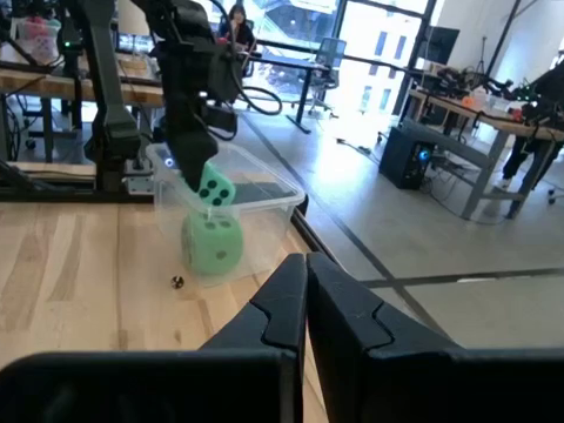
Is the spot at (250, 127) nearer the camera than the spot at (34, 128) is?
nope
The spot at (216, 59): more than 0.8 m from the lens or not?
nope
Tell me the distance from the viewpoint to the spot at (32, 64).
1.54 m
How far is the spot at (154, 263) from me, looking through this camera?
0.62 m
